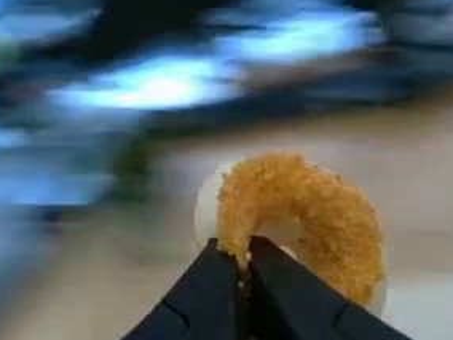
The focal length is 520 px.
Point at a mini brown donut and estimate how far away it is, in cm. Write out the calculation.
Pixel: (279, 190)
Opposite edges: (219, 199), (380, 243)
Size in pixels = sqrt((380 - 219)^2 + (243 - 199)^2) = 167 px
Real size: about 3.7 cm
Depth = focal length * real size / size in pixels = 520 * 3.7 / 167 = 11.5 cm
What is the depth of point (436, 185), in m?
0.392
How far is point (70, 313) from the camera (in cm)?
46.0
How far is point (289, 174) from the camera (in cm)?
11.1
